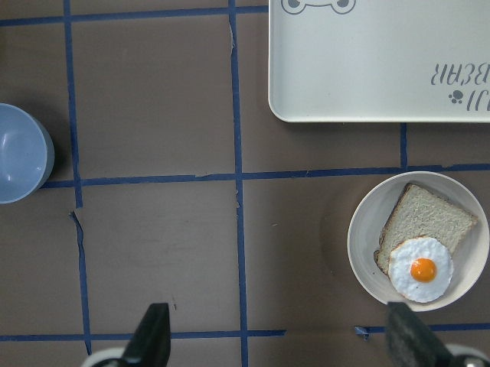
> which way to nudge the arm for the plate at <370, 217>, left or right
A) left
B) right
B
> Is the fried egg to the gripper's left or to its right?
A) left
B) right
B
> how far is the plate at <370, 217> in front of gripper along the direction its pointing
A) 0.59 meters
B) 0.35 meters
B
